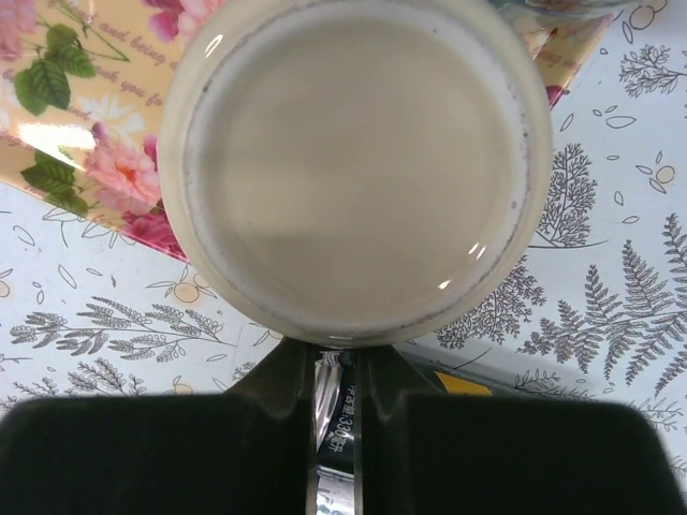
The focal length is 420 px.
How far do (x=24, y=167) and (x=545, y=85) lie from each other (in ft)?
0.655

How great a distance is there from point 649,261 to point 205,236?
0.641ft

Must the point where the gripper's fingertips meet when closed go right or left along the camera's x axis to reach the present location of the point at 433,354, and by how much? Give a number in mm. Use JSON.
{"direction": "right", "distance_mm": 46}

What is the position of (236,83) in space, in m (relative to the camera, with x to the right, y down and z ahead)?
(-0.021, -0.034, 0.081)

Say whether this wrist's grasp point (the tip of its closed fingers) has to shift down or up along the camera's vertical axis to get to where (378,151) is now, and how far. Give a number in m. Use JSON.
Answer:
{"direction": "up", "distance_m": 0.042}

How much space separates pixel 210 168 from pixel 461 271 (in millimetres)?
58

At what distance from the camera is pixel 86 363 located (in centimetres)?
21.5

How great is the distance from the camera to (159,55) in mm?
152

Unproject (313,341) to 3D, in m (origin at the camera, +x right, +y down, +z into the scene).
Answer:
(-0.007, 0.019, 0.102)

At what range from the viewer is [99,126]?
0.163 metres

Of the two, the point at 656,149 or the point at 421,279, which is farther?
the point at 656,149

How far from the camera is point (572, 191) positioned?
0.176 meters

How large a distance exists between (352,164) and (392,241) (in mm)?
19

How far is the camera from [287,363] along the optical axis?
0.093 meters

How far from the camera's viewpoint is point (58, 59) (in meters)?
0.153

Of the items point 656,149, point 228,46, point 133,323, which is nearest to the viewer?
point 228,46

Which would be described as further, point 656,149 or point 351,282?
point 656,149

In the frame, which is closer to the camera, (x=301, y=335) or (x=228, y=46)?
(x=228, y=46)

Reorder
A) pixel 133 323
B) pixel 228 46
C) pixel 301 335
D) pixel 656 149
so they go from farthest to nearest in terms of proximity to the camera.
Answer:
pixel 133 323 > pixel 656 149 > pixel 301 335 > pixel 228 46

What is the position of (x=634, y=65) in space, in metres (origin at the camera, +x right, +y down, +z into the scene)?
(0.109, -0.073, 0.156)

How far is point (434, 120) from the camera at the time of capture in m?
0.084

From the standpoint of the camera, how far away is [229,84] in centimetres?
8.0

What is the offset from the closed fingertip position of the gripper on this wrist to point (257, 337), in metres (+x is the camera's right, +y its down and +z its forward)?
(-0.041, 0.018, 0.058)

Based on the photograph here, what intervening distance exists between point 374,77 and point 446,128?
1.8 centimetres

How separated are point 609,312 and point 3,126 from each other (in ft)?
0.901

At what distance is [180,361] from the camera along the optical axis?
21.4 centimetres

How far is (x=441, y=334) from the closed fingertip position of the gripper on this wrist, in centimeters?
7.6
